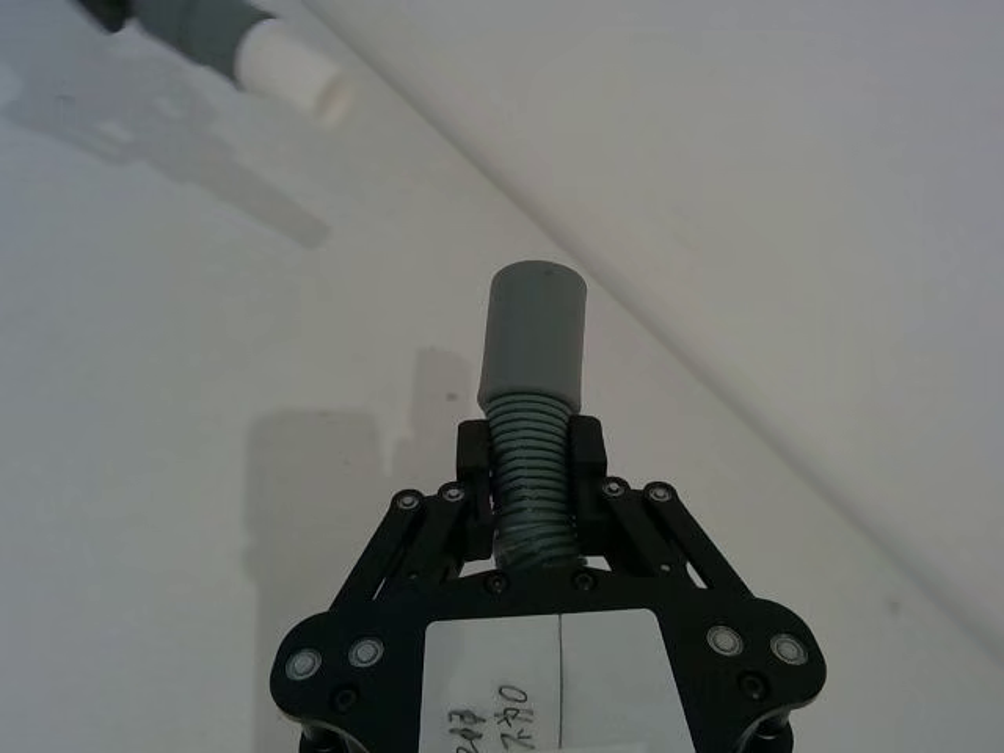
For a two-finger grasp, how wide is the socket at (x=537, y=333)? 29 mm
the depth at the socket at (x=537, y=333)? 175 mm
